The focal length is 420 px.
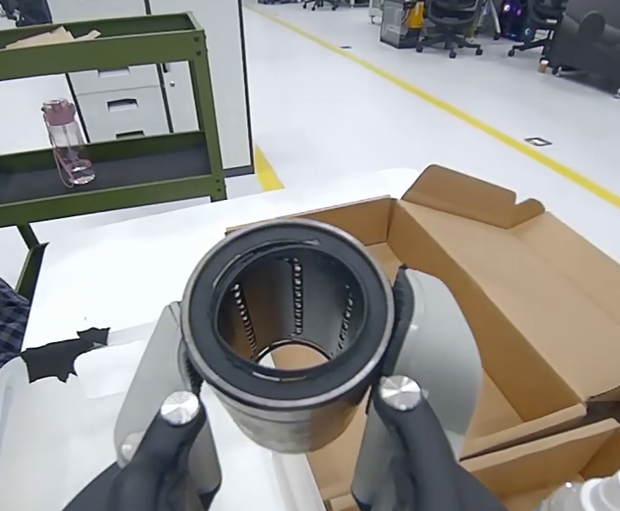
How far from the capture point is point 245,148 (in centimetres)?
217.3

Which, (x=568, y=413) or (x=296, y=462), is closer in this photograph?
(x=296, y=462)

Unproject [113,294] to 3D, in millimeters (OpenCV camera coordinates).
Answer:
(-247, 48, 504)

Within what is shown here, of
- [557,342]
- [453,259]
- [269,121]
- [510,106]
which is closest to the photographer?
[557,342]

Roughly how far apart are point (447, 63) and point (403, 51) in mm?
561

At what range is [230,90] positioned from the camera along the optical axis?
6.750ft

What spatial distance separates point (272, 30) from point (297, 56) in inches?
54.60

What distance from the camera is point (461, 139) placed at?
2482 millimetres

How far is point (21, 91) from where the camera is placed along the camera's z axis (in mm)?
3422

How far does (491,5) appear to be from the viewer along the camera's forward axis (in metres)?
4.45

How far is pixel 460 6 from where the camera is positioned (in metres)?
4.21

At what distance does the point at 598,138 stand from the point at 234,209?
272.3 cm

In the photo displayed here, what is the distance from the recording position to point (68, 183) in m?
1.14

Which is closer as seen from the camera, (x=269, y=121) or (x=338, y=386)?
(x=338, y=386)

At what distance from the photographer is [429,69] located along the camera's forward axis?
12.502ft

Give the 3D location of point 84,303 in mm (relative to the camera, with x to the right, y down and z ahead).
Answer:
(-279, 59, 494)

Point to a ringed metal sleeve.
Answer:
(285,335)

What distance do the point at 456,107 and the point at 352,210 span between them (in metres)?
2.79
